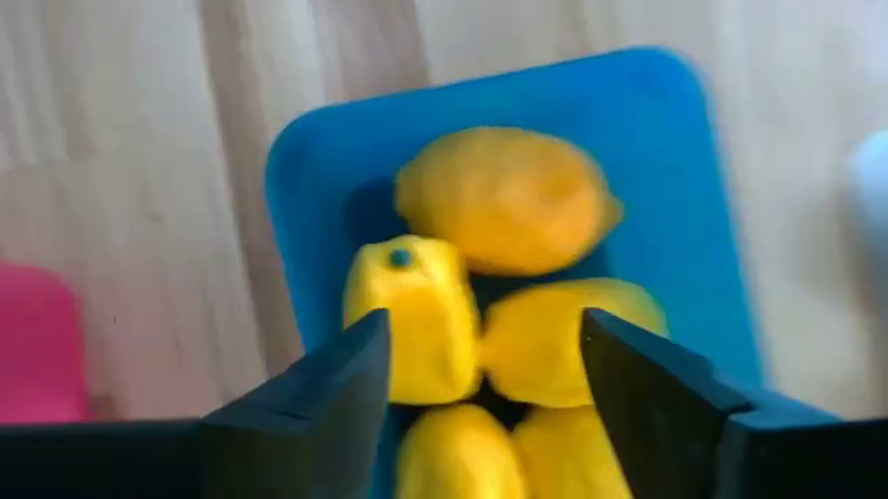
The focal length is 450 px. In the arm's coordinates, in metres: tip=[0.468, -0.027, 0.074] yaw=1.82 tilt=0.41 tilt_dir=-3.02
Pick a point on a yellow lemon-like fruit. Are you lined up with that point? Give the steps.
Yellow lemon-like fruit: at (532, 358)
Going straight down, the gripper lands at: (481, 315)
Gap right in the picture ≈ 0.017 m
Gap up in the picture ≈ -0.015 m
Picture right, in the arm's axes = (cos(yaw), sin(yaw)) = (cos(1.82), sin(1.82)) = (-0.247, 0.969)
Picture up, in the arm's axes = (-sin(yaw), cos(yaw)) = (-0.969, -0.247)
Move = gap right · picture right + gap up · picture up = 0.017 · (-0.247, 0.969) + (-0.015) · (-0.969, -0.247) = (0.010, 0.020) m
Goal = tip + move = (0.468, -0.027) + (0.010, 0.020) = (0.478, -0.007) m
Distance to move = √(0.010² + 0.020²) = 0.022 m
Lined up (within 0.02 m)? 0.022 ≥ 0.02, so no
